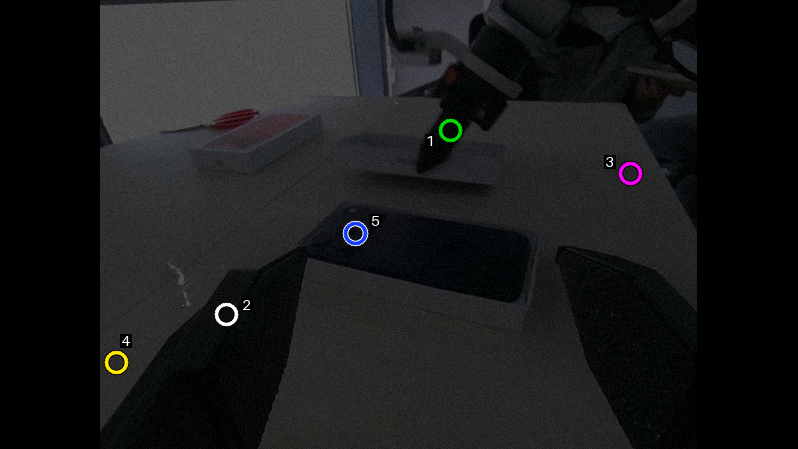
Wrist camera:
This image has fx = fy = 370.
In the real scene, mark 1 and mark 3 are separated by 21.6 centimetres, point to point.
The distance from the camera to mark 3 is 39.1 centimetres.
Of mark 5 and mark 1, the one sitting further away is mark 1.
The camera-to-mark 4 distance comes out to 21.3 centimetres.
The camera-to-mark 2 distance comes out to 6.5 centimetres.
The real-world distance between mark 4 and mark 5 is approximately 16.6 centimetres.
